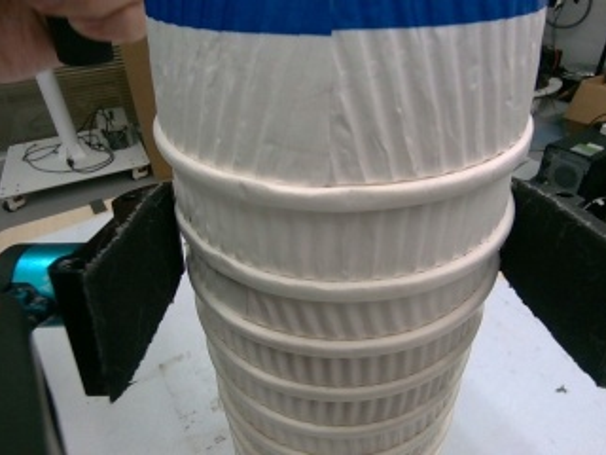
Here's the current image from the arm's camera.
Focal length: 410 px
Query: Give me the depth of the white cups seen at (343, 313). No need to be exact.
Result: 73 millimetres
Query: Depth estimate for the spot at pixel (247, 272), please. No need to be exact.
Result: 71 millimetres
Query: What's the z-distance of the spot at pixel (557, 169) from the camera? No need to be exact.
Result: 1480 millimetres
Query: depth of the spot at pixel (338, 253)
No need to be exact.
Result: 65 millimetres
